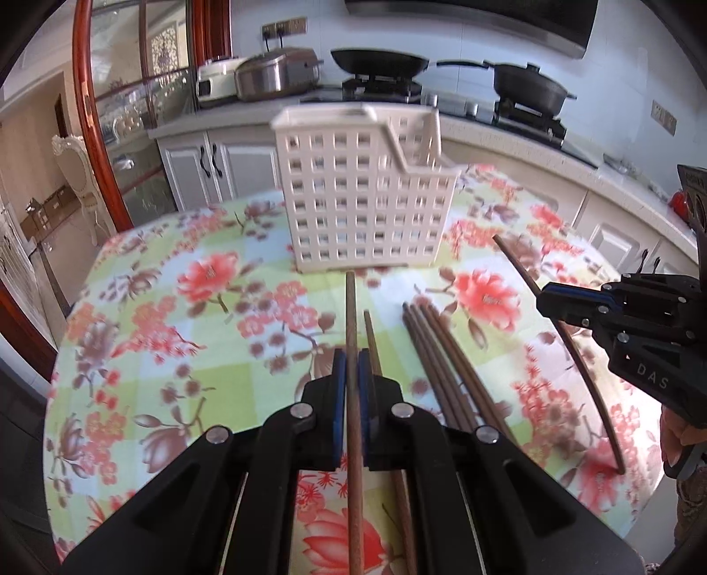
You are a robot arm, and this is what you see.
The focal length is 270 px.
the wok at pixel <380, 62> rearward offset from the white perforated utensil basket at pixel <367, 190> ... 13.7 inches
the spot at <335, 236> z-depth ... 9.4 inches
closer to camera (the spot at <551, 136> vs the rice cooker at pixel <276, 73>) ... the spot at <551, 136>
